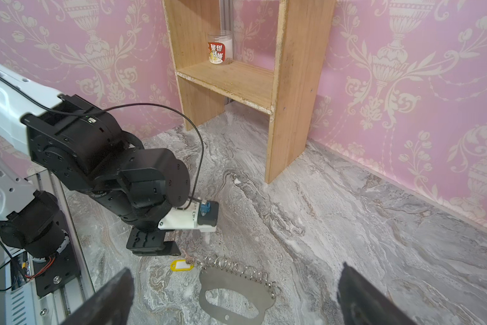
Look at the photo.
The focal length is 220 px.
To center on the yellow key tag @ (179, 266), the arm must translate left.
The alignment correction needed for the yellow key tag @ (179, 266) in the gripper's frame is 11.2 cm left and 30.3 cm down.
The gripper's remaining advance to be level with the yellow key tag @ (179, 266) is 24.3 cm.
